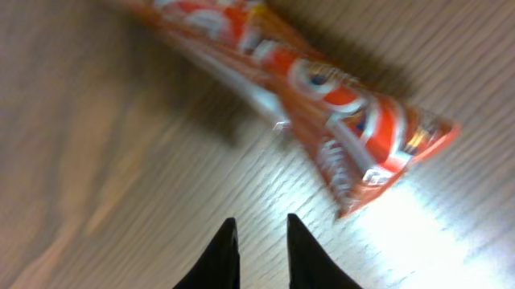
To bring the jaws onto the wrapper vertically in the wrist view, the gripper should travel 4 centimeters up.
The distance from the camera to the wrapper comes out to 9 centimeters.
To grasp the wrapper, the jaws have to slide right.
